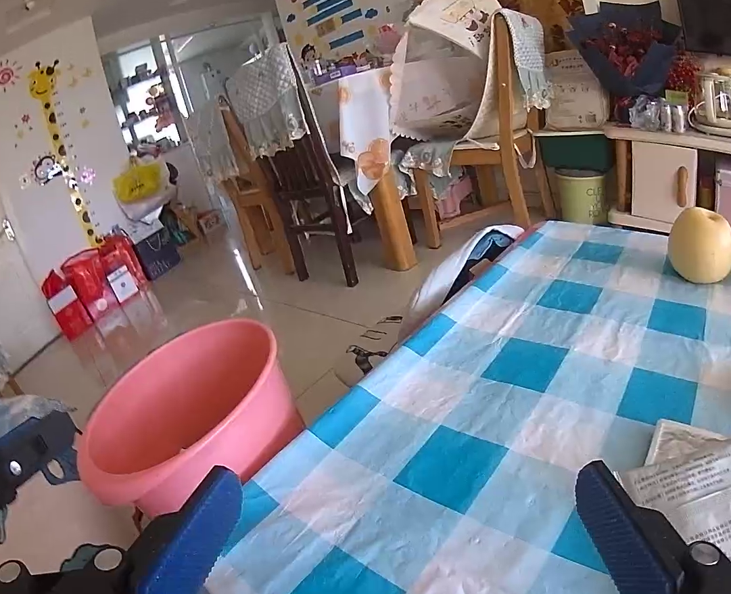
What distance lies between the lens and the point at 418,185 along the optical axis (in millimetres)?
1641

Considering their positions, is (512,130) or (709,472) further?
(512,130)

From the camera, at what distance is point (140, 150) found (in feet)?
9.727

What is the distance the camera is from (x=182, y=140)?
3.815 metres

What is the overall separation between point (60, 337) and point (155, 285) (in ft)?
3.282

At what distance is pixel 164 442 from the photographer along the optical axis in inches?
16.36

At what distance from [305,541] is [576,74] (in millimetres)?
1734

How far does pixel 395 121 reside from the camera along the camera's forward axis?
144.3cm

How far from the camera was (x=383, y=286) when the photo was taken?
1.574 metres

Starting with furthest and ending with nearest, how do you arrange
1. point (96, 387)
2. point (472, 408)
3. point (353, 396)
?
point (96, 387) → point (353, 396) → point (472, 408)

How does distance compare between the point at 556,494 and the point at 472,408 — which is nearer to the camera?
the point at 556,494

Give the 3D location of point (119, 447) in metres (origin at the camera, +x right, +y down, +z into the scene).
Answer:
(-0.256, 0.141, 0.350)

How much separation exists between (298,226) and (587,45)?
1367 millimetres

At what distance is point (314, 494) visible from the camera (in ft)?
0.845

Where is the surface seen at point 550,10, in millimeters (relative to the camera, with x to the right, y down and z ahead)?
(723, -1263, 1341)

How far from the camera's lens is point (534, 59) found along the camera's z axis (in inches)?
48.95

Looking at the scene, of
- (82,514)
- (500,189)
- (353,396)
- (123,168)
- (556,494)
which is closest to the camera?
(556,494)

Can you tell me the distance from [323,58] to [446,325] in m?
2.606

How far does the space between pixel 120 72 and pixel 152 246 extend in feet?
7.016

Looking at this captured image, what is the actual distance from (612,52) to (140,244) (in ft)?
10.156

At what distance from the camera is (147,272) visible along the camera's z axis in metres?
2.878

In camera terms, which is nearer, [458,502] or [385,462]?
[458,502]

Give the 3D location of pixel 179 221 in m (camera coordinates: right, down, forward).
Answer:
(-1.591, -0.676, 3.282)
